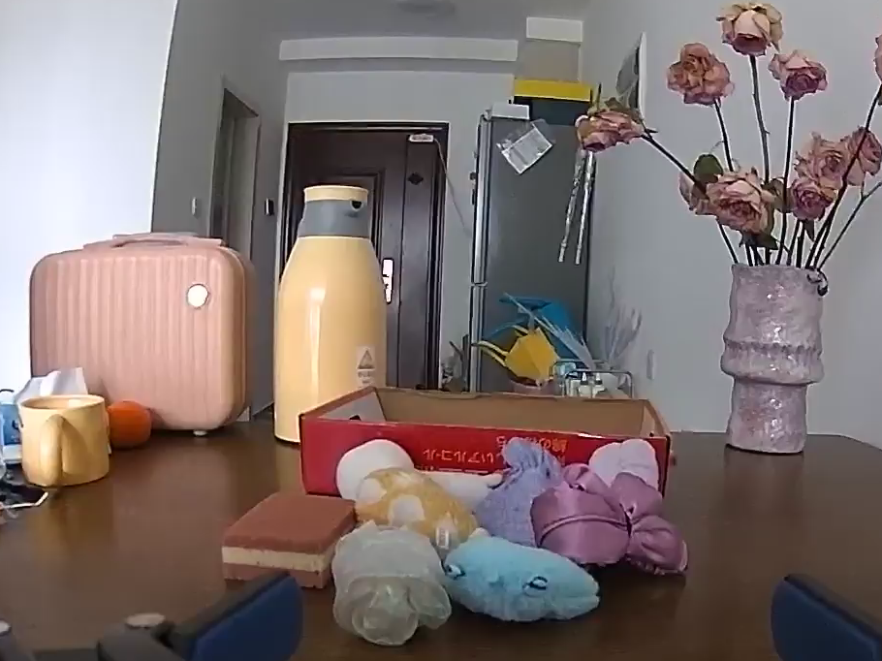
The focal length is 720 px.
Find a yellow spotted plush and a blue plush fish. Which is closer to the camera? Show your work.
Yellow spotted plush: pixel (413, 496), depth ≈ 46.2 cm
Blue plush fish: pixel (519, 582), depth ≈ 38.2 cm
Comparison: 38.2 < 46.2
Closer to the camera: blue plush fish
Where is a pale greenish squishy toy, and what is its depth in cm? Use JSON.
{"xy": [387, 587], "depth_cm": 35.2}
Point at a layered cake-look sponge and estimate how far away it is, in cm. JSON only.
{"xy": [290, 537], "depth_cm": 42.9}
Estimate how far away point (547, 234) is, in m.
3.42
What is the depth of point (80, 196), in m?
2.64
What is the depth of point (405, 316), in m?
5.06
